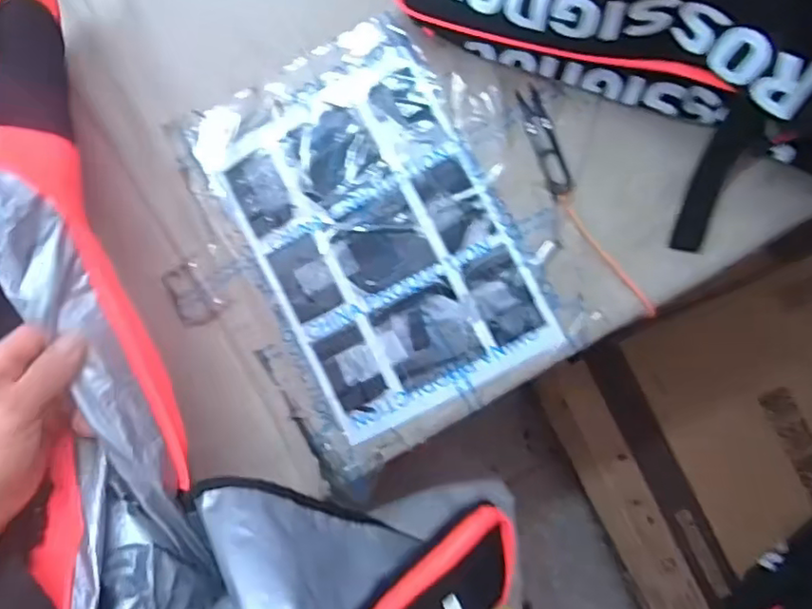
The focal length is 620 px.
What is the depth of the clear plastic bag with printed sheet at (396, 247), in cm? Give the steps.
Edges: (297, 57), (487, 403)
Actual size ≈ 35.7 cm
Size in pixels = √((487 − 297)² + (403 − 57)²) = 395 px
Distance = focal length × actual size ÷ size in pixels = 620 × 35.7 ÷ 395 = 56.0 cm
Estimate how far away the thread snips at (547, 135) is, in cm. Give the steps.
Edges: (522, 90), (564, 196)
Actual size ≈ 10.1 cm
Size in pixels = √((564 − 522)² + (196 − 90)²) = 114 px
Distance = focal length × actual size ÷ size in pixels = 620 × 10.1 ÷ 114 = 54.9 cm
